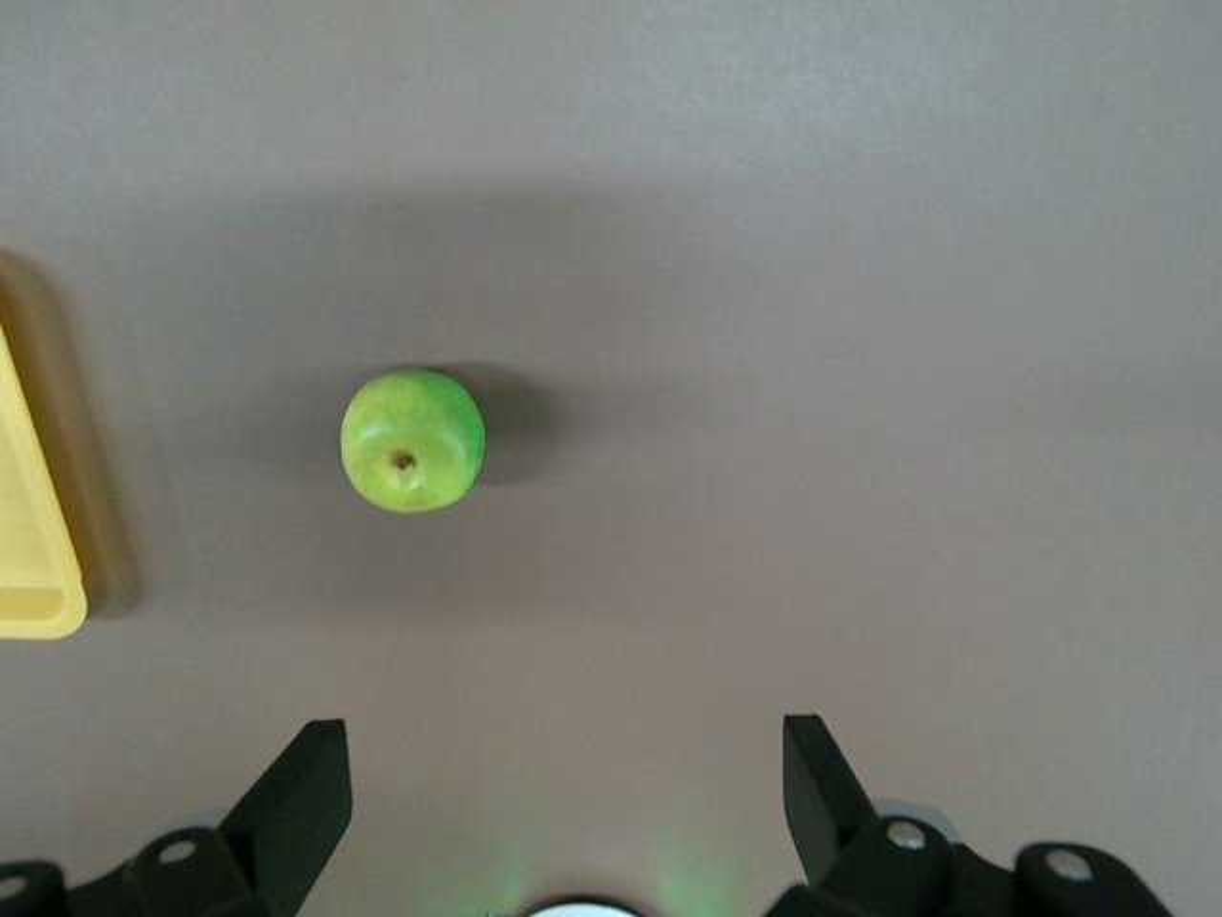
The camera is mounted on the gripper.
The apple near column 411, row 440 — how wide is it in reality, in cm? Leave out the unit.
8.0

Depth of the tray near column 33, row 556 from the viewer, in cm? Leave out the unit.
51.9

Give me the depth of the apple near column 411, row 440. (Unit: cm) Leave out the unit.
40.2

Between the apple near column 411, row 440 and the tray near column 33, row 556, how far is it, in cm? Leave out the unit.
33.3

